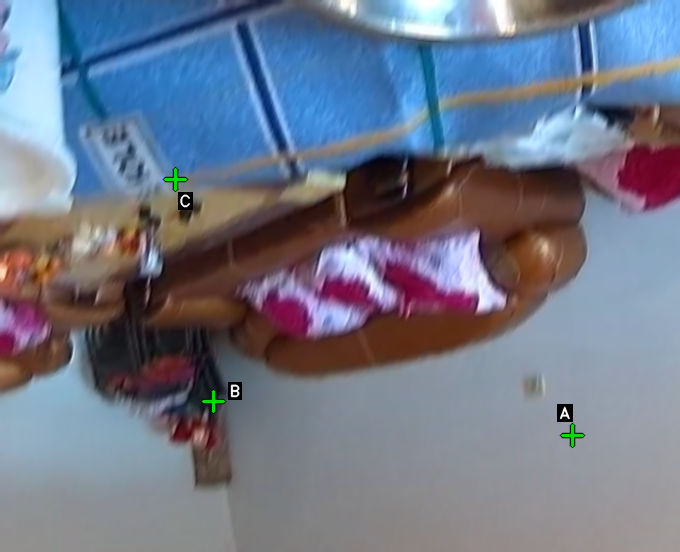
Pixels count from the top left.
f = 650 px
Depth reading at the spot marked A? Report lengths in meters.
2.71
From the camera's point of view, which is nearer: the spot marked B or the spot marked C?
spot marked C
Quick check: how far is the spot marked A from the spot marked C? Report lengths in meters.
2.74
